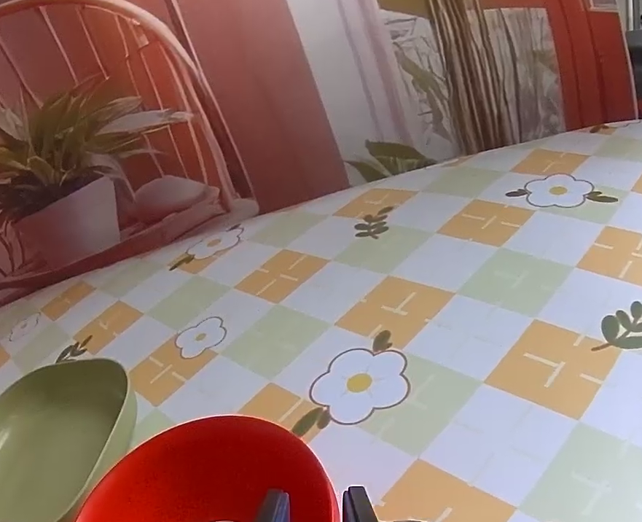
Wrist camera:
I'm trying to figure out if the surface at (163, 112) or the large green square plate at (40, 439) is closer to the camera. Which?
the large green square plate at (40, 439)
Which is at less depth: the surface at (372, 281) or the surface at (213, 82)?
the surface at (372, 281)
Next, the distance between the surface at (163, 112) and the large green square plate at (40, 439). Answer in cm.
39.3 cm
